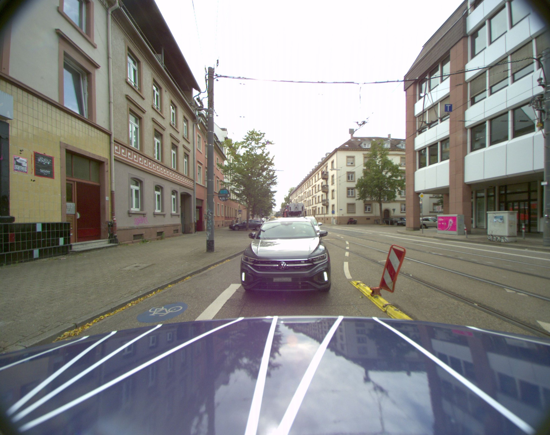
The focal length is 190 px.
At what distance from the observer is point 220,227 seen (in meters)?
28.8

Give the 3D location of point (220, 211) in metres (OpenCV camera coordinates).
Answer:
(-8.23, -1.19, 28.51)

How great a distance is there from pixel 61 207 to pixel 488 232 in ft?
65.8

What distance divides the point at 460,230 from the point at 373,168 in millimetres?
20293

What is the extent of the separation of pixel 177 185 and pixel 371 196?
118 ft

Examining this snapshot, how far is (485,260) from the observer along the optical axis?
705 cm

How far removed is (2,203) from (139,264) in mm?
3602

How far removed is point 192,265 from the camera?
6.76m

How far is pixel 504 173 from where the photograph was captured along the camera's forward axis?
11.9m

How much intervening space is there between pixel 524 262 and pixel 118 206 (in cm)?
1650

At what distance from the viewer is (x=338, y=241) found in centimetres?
1283

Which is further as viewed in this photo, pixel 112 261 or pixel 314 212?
pixel 314 212

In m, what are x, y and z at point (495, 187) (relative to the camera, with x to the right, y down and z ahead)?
(17.53, -2.61, 15.45)

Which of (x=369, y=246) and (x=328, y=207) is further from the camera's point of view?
(x=328, y=207)

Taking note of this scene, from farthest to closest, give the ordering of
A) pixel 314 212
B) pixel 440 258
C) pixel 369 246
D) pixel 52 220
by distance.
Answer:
pixel 314 212 → pixel 369 246 → pixel 440 258 → pixel 52 220

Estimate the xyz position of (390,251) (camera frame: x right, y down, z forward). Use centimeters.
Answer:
(537, 148, 903)

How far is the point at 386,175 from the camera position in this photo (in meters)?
35.6

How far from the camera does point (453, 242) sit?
12.5m

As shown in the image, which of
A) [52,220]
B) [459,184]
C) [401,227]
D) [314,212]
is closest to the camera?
[52,220]

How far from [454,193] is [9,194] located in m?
23.3

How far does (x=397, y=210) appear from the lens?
39.1m

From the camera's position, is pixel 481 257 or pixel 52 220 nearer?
pixel 52 220

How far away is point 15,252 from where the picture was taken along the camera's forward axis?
536 centimetres
